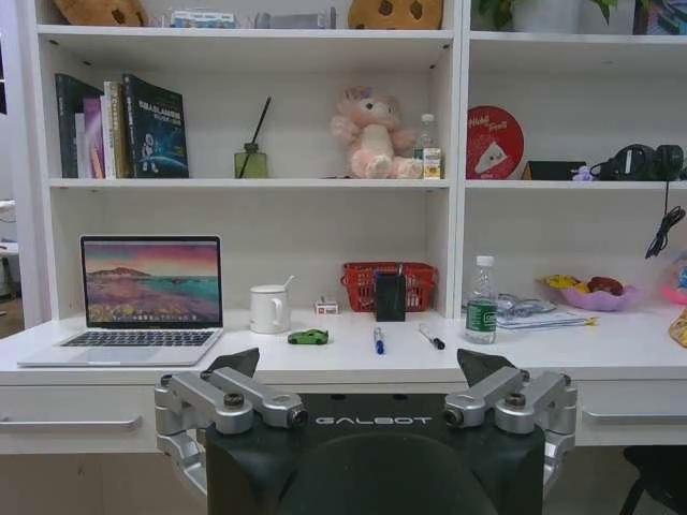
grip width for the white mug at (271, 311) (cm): 8.4
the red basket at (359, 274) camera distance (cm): 108.3
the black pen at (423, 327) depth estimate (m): 0.935
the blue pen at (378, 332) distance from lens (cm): 89.5
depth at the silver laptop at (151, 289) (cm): 89.9
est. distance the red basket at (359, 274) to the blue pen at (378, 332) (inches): 8.8
